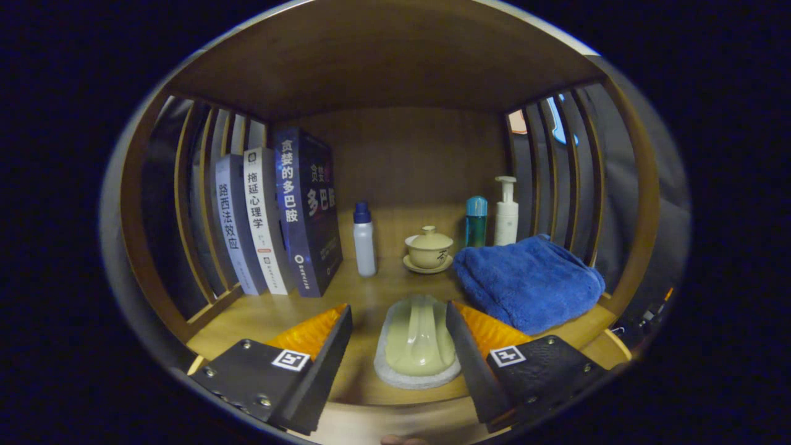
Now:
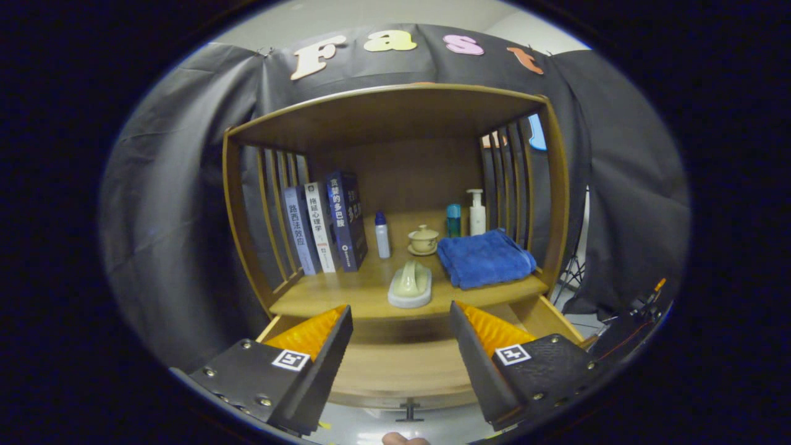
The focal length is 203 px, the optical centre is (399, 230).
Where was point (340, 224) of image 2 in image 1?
[290, 217]
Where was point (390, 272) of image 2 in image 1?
[378, 303]
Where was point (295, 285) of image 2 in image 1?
[225, 311]
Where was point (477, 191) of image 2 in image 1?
[509, 180]
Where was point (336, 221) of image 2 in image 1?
[285, 212]
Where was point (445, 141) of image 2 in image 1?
[461, 113]
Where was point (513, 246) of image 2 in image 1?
[573, 262]
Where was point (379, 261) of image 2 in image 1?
[357, 280]
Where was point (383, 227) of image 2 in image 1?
[366, 227]
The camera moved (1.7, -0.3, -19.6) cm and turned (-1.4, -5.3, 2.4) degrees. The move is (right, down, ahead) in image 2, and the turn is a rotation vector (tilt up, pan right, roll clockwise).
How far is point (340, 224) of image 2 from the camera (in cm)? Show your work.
Match in image 1: (290, 217)
Lens distortion: too large to triangulate
Depth ≈ 43.1 cm
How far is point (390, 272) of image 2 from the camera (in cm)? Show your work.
Match in image 1: (378, 303)
Lens distortion: too large to triangulate
Depth ≈ 43.0 cm
